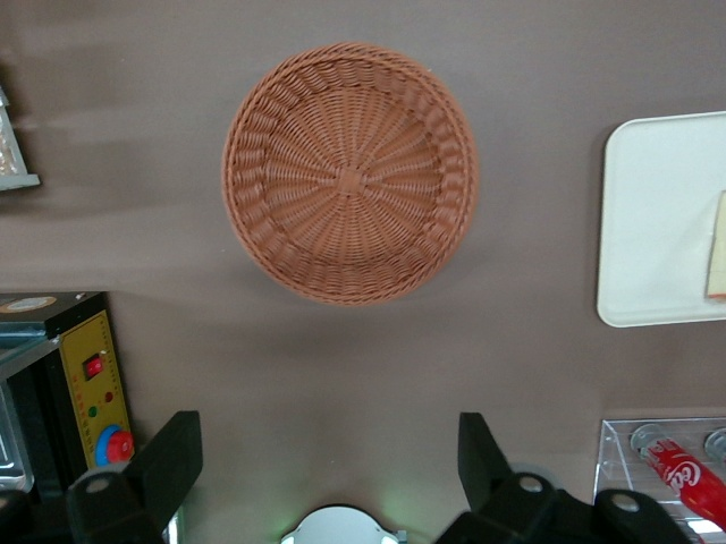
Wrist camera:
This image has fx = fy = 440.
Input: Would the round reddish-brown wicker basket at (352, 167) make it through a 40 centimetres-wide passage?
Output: yep
